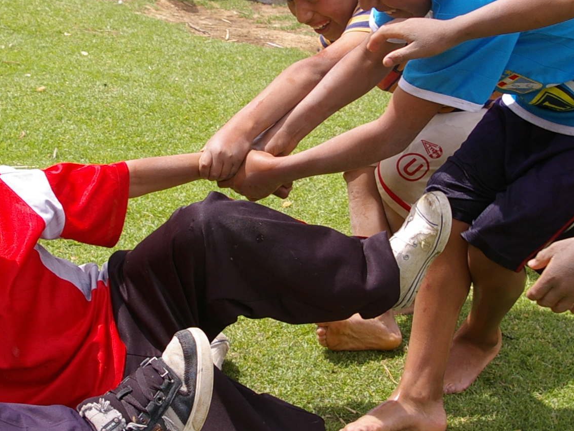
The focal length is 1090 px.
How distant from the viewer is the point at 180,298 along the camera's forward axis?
2.56 meters

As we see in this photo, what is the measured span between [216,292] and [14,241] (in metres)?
0.47

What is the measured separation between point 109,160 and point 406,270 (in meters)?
1.78

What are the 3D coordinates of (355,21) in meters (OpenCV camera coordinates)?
(0.20, -0.56, 3.13)

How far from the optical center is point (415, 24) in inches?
95.2

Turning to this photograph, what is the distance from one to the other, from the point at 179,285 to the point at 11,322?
0.40m

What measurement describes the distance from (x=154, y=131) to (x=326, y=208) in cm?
81

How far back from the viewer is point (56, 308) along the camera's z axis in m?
2.44

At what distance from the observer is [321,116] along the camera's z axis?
2.90m

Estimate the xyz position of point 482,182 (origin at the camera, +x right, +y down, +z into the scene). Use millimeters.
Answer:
(517, -90, 2944)

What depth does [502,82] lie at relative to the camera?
9.10 ft

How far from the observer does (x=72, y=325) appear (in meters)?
2.47

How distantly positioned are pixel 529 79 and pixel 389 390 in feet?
3.02

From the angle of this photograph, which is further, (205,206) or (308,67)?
(308,67)

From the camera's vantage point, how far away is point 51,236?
8.35 feet

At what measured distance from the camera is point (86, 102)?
4.59m

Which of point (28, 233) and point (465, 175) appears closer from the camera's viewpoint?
point (28, 233)

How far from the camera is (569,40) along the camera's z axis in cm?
267

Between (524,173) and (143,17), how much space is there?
3989 millimetres

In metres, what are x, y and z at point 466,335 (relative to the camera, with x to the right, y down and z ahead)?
(0.51, 0.34, 3.21)

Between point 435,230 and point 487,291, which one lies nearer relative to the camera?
point 435,230
